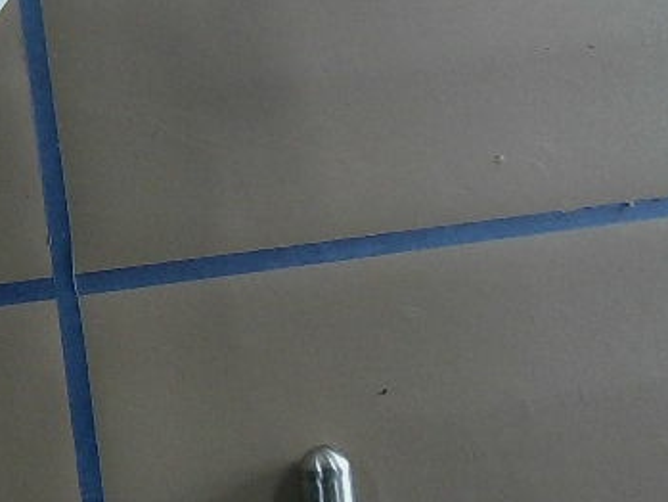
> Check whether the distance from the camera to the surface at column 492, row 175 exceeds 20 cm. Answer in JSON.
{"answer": true}
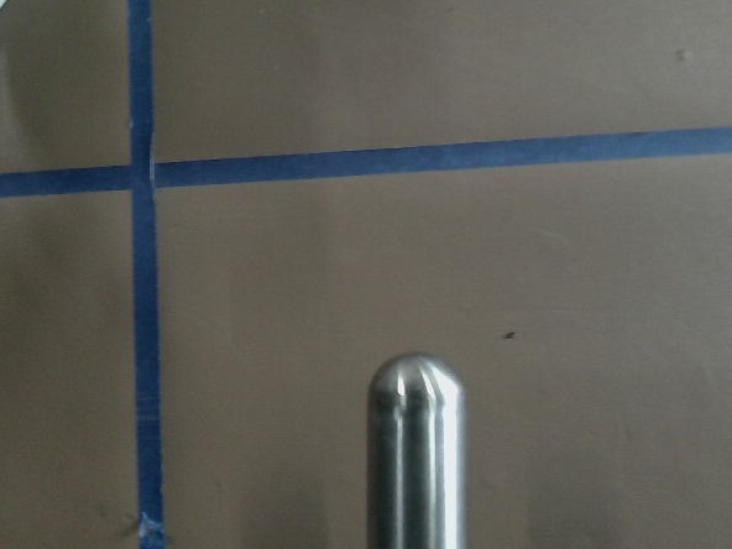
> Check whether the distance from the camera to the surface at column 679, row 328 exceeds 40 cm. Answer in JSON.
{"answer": false}
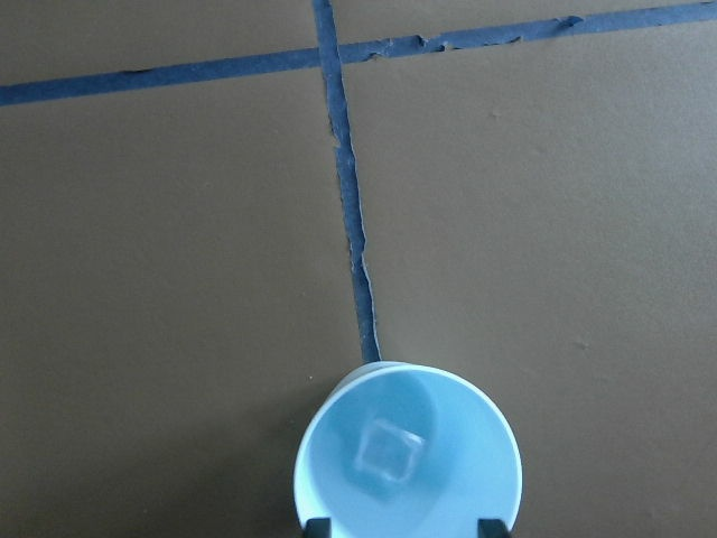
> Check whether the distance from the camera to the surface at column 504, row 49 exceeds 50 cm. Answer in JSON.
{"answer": false}
